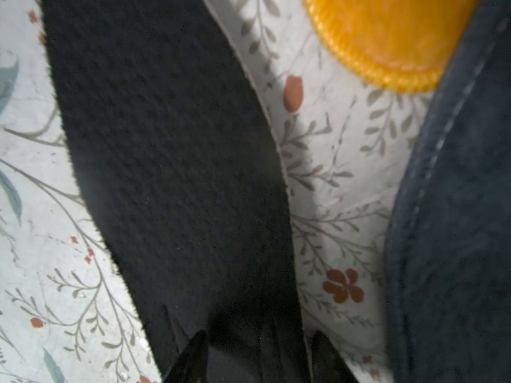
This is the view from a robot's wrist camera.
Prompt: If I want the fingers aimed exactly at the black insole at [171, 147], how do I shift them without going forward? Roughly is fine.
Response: left 3 centimetres, up 7 centimetres

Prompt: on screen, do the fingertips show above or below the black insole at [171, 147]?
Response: below

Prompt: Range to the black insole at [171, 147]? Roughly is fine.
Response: approx. 8 centimetres

